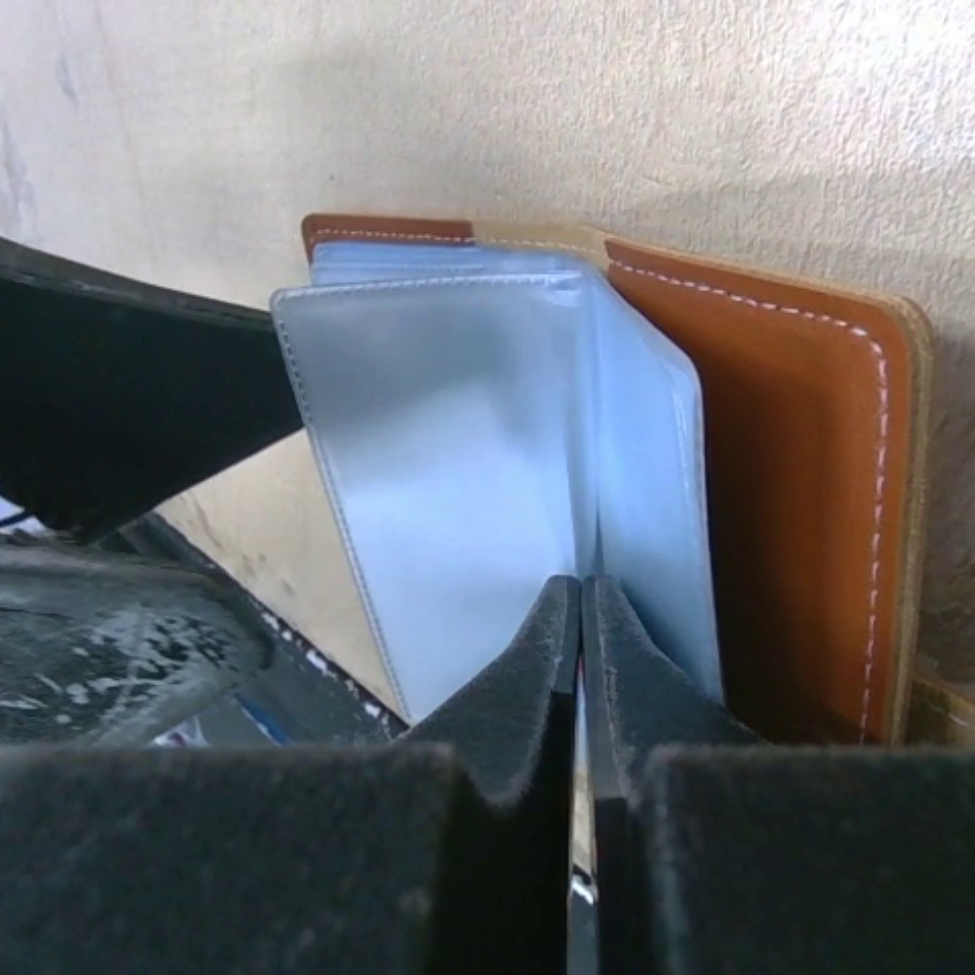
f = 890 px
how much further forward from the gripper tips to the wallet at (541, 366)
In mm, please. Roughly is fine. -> 22
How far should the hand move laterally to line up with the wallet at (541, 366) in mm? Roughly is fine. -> left: 6
